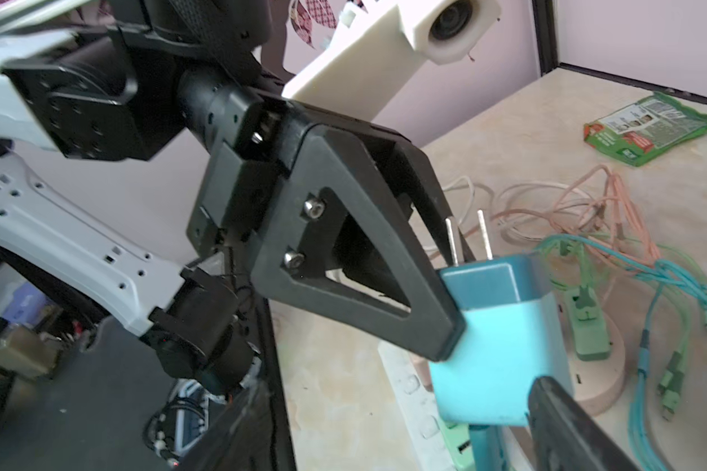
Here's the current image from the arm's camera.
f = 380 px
### To look directly at the plug at (499, 359), should a person sharing the camera's viewpoint turn right or left?
Right

### Nudging the round pink socket at (601, 384) sideways with fingers on its right side in the camera's view: toward the gripper or away from the gripper?
Toward the gripper

### Adding atmospheric haze in post, where far objects fade toward gray, which of the round pink socket at (601, 384) or the plug at (499, 359) would fade more toward gray?
The round pink socket

